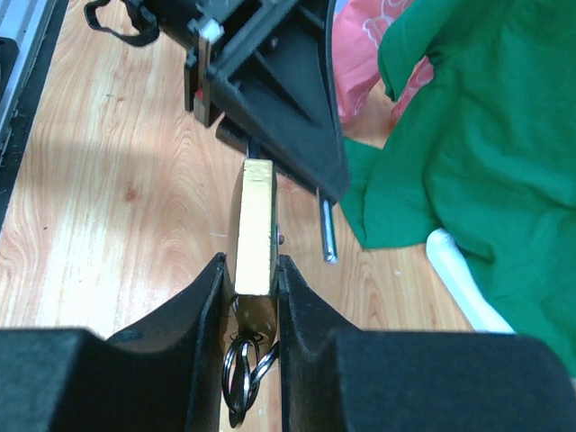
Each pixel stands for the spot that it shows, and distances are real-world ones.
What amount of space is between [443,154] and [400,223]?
0.092 metres

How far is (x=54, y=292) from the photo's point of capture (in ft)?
1.135

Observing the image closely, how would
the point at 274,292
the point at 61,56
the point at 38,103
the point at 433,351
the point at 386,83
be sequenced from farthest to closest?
1. the point at 61,56
2. the point at 38,103
3. the point at 386,83
4. the point at 274,292
5. the point at 433,351

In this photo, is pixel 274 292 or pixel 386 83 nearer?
pixel 274 292

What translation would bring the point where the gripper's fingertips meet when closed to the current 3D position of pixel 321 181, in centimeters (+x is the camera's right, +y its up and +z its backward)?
(2.9, 3.6, -4.5)

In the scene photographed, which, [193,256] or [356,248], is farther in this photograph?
[356,248]

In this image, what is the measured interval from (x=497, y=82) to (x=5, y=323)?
1.522 feet

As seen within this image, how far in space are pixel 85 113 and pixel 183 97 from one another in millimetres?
114

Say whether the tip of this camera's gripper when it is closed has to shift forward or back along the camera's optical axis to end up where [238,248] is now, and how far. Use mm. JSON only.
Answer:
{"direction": "back", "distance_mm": 46}

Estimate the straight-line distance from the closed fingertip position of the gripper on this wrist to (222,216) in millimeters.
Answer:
275

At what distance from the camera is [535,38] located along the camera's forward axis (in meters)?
0.285

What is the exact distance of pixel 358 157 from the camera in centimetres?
48.3

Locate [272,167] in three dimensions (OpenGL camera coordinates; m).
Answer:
(-0.005, 0.015, -0.118)

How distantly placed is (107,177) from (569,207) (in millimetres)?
452

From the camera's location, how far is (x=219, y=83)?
166 mm

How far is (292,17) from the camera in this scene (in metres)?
0.187

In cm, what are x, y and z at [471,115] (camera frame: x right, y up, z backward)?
(16.3, 9.0, -35.1)

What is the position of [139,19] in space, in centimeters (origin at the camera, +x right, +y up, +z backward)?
(-7.5, 9.9, -19.0)

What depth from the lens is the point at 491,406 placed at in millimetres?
31

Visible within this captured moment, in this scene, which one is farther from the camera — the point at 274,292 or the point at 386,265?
the point at 386,265

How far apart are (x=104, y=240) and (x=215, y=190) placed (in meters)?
0.126

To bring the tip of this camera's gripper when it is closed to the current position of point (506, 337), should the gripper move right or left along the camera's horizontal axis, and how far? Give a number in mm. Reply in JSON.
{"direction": "right", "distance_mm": 32}

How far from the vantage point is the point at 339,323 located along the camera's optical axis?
85mm

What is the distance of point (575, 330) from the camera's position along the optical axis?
0.405 metres

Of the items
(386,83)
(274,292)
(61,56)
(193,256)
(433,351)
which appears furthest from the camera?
(61,56)

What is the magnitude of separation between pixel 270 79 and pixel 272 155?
0.036 m

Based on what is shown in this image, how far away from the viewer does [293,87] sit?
7.41 inches
